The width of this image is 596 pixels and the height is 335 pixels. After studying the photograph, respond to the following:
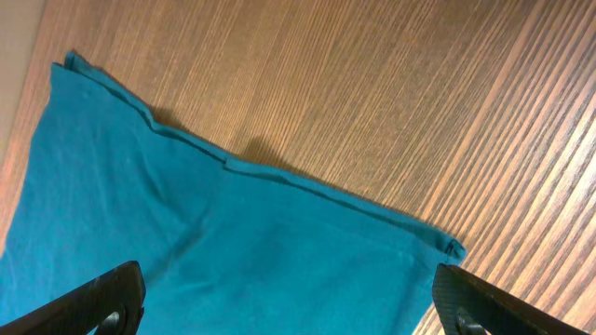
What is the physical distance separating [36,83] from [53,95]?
40mm

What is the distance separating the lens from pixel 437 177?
0.737ft

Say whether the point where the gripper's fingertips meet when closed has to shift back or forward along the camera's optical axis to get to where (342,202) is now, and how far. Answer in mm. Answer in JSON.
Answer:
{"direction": "forward", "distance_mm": 154}

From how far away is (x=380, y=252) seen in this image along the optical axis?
238mm

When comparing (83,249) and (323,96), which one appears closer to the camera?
(323,96)

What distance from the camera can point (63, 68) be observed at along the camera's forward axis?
36.0cm

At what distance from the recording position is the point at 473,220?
217 mm

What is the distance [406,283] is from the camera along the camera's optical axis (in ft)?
0.76

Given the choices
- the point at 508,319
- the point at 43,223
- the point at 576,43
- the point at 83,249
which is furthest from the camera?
the point at 43,223

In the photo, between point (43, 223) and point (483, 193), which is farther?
point (43, 223)

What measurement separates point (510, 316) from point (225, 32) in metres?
0.30

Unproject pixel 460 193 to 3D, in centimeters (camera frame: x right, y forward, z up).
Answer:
(12.1, 21.9, -2.0)

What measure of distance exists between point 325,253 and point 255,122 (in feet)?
0.43

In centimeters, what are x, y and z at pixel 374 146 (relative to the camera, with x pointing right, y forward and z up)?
(6.3, 24.0, 1.6)

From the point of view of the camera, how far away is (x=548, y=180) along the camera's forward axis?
0.20 meters

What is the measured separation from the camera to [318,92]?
255 millimetres

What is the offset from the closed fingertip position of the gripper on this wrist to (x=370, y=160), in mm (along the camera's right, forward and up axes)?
(60, 147, 40)

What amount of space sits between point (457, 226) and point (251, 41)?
0.760ft

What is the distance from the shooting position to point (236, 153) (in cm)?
28.4

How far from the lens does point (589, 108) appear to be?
19.3 cm

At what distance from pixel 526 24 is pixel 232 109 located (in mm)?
236

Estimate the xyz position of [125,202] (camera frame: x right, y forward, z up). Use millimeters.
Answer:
(-188, 332, -40)

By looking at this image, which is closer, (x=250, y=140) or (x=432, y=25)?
(x=432, y=25)

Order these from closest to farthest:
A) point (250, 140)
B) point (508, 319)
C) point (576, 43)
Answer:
point (508, 319)
point (576, 43)
point (250, 140)

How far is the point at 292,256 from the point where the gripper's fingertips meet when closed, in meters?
0.17

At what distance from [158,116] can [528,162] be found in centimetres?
32.6

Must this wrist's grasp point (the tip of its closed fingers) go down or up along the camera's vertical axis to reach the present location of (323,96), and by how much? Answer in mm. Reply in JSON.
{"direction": "up", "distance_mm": 94}
